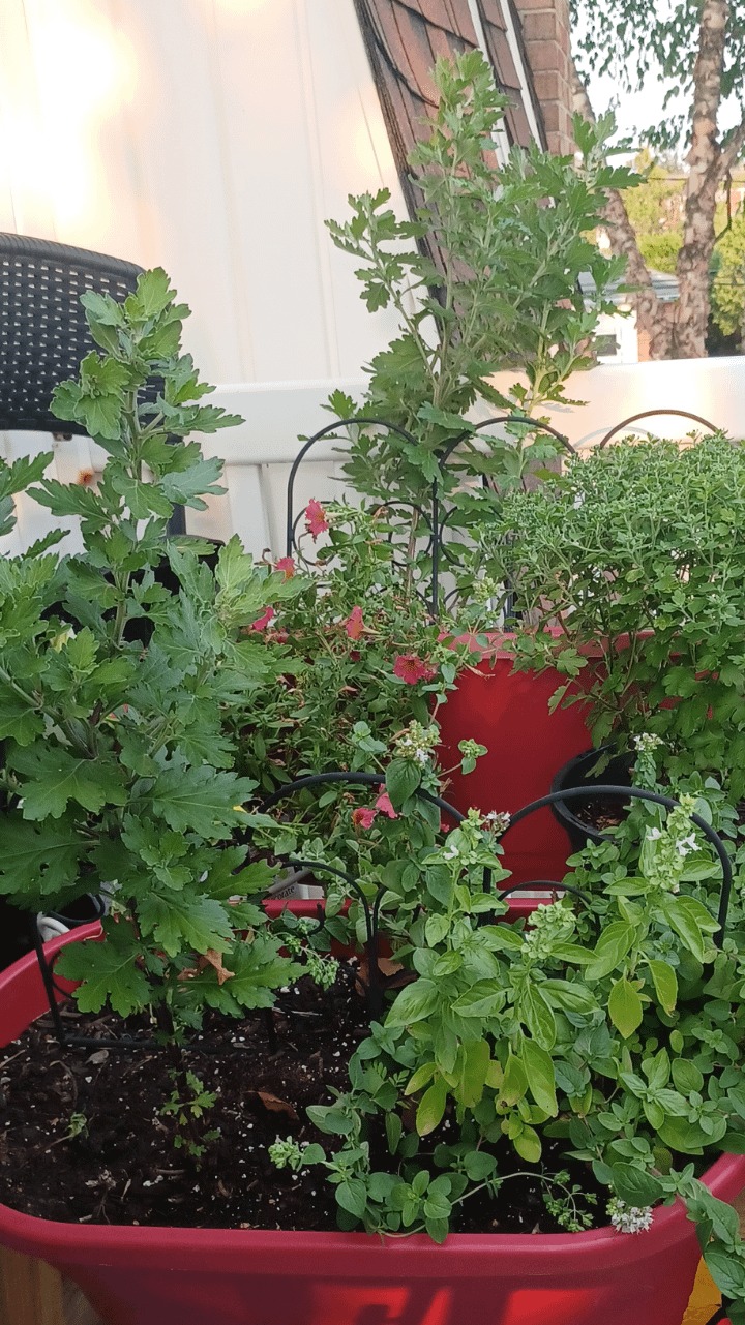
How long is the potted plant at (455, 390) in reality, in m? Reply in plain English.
Estimated 0.87 metres.
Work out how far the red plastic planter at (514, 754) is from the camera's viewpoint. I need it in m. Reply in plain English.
1.38 metres or so.
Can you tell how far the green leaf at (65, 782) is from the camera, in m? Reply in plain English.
Approximately 0.94 metres.
